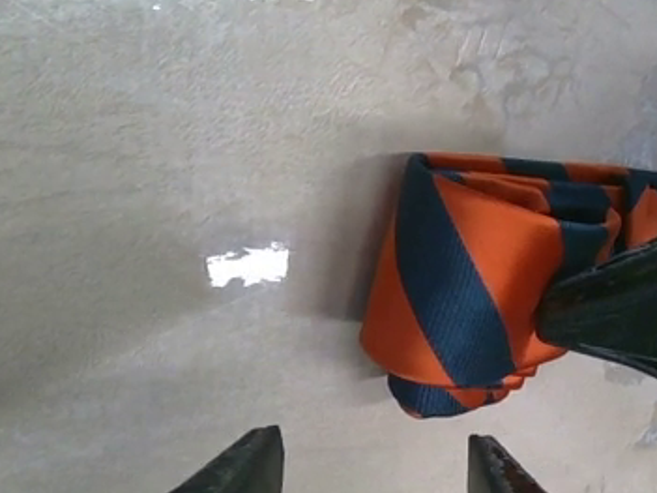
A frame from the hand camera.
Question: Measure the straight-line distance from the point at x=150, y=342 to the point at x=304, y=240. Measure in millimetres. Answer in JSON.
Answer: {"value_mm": 46}

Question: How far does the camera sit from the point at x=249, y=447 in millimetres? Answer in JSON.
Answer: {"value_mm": 128}

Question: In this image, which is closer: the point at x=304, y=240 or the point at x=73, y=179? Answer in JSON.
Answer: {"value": "point at x=73, y=179"}

